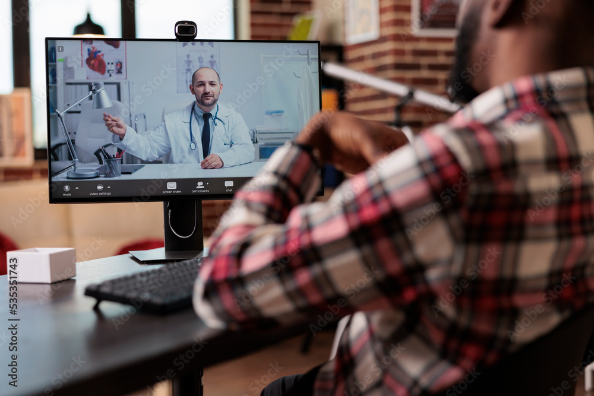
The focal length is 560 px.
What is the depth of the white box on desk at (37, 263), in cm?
99.0
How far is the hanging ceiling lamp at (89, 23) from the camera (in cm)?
329.9
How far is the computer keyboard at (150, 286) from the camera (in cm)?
77.1
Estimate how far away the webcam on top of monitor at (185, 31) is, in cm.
129.2
